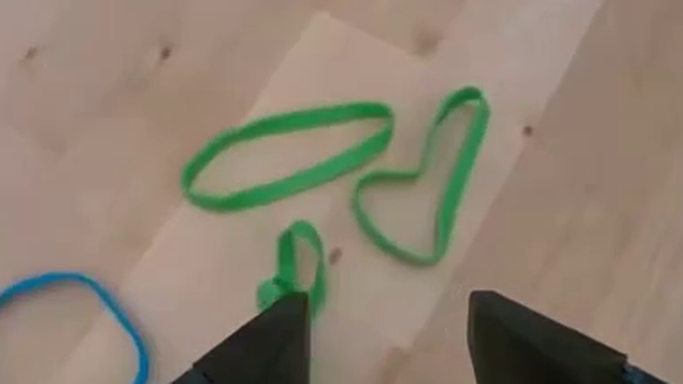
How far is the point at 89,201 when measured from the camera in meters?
0.201

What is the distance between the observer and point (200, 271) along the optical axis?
0.636 ft

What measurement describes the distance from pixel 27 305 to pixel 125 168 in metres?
0.056

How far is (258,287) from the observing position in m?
0.192

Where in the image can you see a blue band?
[47, 354]

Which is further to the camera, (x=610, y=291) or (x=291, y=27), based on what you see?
(x=291, y=27)

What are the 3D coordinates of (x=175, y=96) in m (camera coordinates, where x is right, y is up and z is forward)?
(-0.061, 0.035, 0.216)

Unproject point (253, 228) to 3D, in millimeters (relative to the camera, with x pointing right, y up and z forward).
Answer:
(-30, -13, 199)

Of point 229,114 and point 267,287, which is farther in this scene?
point 229,114

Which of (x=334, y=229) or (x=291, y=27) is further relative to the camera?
(x=291, y=27)

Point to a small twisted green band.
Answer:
(289, 264)

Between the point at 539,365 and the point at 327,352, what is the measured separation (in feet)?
0.384

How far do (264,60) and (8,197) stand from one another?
0.103m

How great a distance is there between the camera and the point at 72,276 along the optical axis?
0.192m

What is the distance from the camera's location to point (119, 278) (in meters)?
0.192

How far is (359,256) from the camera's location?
0.197 m

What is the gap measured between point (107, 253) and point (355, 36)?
0.121 meters

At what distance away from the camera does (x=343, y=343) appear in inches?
7.35

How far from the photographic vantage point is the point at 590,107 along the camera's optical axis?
0.720 feet
